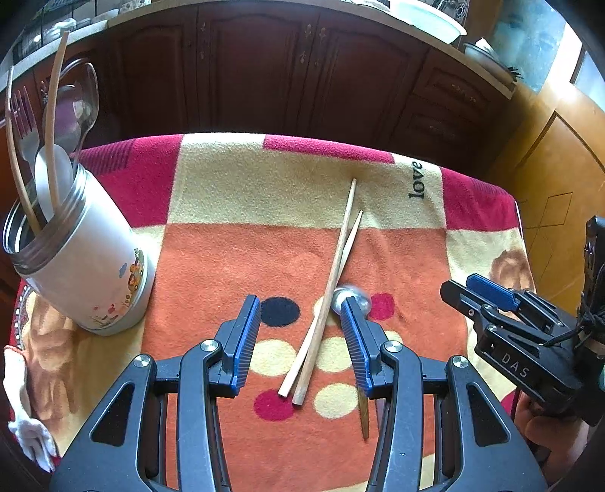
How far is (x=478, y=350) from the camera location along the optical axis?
0.318 feet

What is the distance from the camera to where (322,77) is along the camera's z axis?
0.671m

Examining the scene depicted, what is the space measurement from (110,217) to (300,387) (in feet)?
0.612

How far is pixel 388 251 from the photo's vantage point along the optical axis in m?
0.246

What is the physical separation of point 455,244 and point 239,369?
1.009ft

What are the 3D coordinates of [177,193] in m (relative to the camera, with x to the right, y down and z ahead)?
(-0.129, -0.057, 0.217)

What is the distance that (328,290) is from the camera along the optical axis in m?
0.200

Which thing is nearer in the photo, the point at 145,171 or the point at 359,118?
the point at 145,171

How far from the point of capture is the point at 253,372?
16.4 cm

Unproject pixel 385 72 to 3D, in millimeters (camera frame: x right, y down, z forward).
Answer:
(314, -634, 628)

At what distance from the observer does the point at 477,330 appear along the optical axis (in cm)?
11.1

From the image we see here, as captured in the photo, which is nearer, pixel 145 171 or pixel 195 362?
pixel 195 362

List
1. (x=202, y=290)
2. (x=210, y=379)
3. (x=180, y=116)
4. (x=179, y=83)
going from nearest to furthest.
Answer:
1. (x=210, y=379)
2. (x=202, y=290)
3. (x=179, y=83)
4. (x=180, y=116)

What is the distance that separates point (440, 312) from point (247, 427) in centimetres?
22.5

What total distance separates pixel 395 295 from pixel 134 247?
0.806 feet

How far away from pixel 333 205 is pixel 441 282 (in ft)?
0.527

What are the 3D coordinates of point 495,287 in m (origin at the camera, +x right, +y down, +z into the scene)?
(0.173, 0.035, 0.150)

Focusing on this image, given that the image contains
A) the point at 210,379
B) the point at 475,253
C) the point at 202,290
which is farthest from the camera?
the point at 475,253

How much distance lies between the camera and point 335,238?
24.4 centimetres

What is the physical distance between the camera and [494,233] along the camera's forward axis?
28.6cm

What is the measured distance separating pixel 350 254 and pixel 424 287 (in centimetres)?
9.6

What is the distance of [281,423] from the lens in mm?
145

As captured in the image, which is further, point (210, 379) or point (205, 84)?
point (205, 84)
